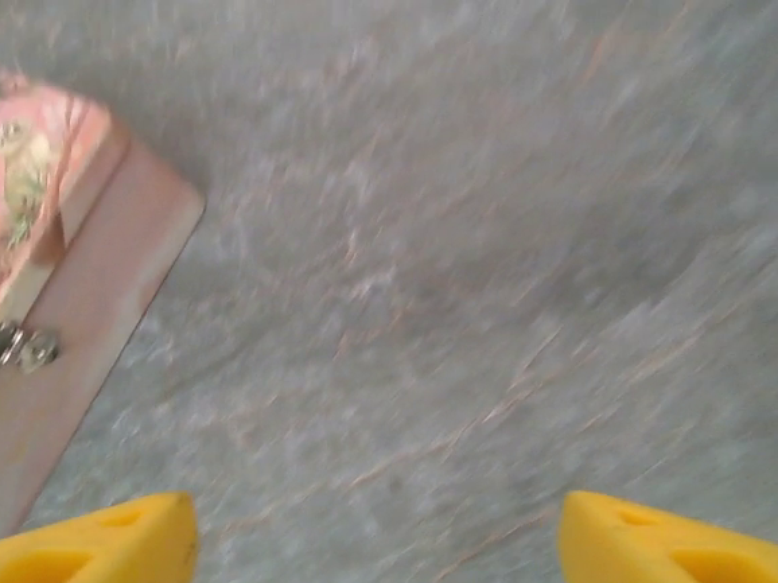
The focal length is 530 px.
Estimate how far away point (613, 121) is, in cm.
27.1
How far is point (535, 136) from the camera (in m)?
0.281
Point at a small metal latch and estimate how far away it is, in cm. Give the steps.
Pixel: (14, 348)
Edge pixels: (17, 365), (23, 325)
Size in the image = √((23 − 17)² + (365 − 325)²) = 40 px
True size ≈ 2.0 cm
Distance from the camera = focal length × true size ÷ size in the image = 530 × 2.0 ÷ 40 = 26.5 cm
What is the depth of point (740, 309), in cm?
22.9
